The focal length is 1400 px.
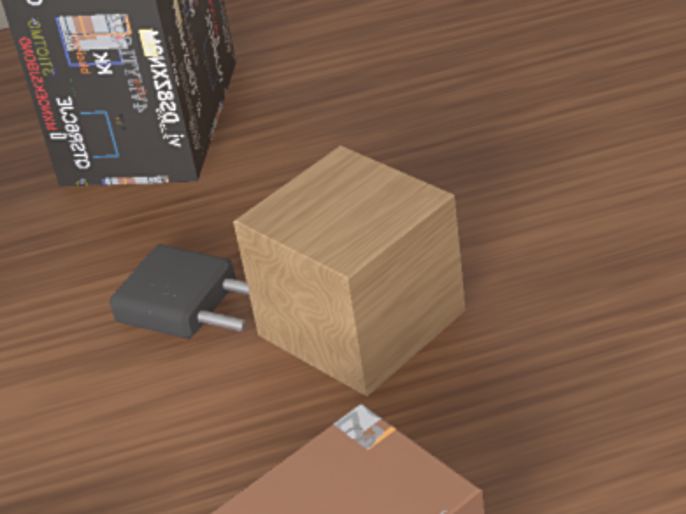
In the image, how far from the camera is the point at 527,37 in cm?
65.9

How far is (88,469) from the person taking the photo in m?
0.477

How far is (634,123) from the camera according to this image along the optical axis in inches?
23.36

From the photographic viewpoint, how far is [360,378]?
0.482 metres

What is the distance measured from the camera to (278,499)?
0.384 m

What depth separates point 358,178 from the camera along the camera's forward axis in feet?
1.622

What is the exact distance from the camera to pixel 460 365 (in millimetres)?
492

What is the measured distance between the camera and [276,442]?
0.475 m

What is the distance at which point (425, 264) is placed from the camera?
483mm
